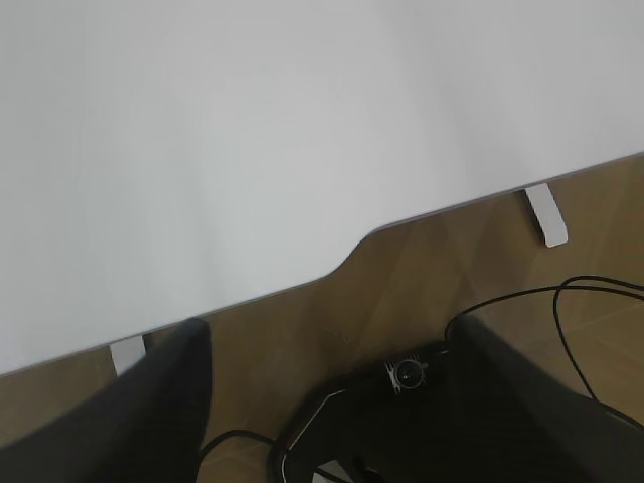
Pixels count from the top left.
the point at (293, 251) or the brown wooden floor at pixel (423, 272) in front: the point at (293, 251)
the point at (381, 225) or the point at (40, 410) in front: the point at (381, 225)
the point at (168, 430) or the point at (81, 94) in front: the point at (168, 430)
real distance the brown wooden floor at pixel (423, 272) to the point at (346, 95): 82.7 cm
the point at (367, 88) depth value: 41.5 cm
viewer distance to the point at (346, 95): 41.1 cm
